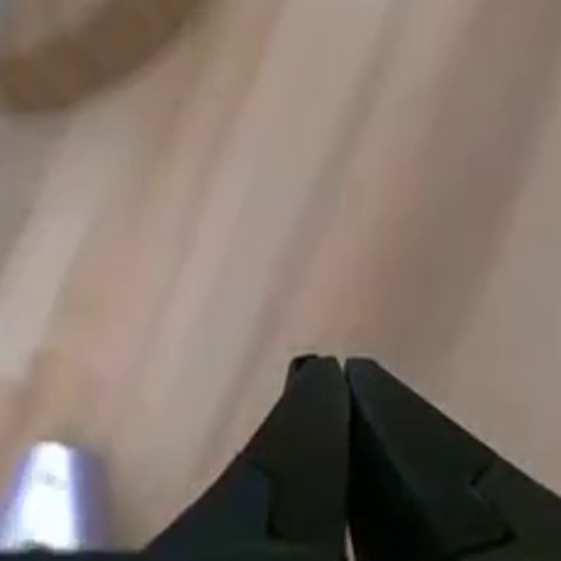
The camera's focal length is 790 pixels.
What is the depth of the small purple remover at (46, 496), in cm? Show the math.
Physical span ~ 2.8 cm
Opposite edges: (6, 496), (106, 496)
Span in the image = 106 - 6 = 100 px
Distance = focal length * physical span / span in the image = 790 * 2.8 / 100 = 22.1 cm
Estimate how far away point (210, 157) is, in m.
0.24
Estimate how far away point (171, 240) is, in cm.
23.9
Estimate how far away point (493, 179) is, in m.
0.21
